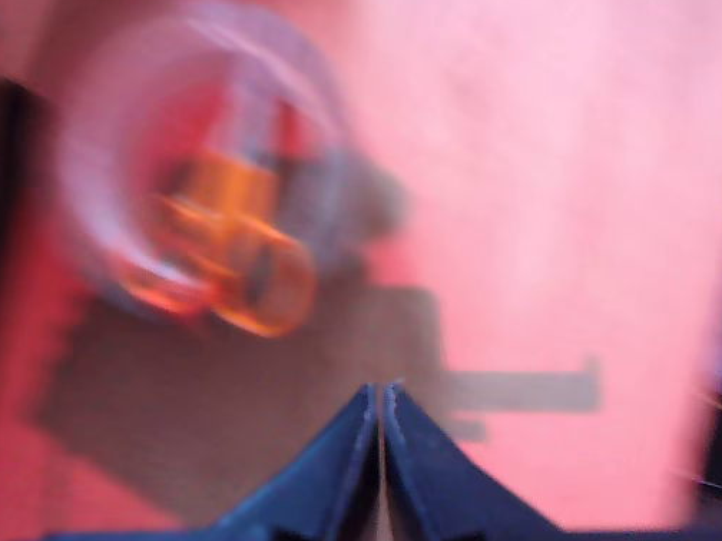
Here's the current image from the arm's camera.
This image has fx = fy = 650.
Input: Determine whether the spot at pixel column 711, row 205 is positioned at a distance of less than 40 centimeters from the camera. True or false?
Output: True
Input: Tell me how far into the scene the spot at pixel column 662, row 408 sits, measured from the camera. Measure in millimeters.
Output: 232 millimeters
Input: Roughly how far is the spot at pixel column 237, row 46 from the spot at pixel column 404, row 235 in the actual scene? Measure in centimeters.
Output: 9.0 centimeters
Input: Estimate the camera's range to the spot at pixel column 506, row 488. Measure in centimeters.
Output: 8.9 centimeters
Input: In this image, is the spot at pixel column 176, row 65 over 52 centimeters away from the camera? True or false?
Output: False
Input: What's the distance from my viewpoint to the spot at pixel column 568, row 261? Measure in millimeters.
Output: 239 millimeters
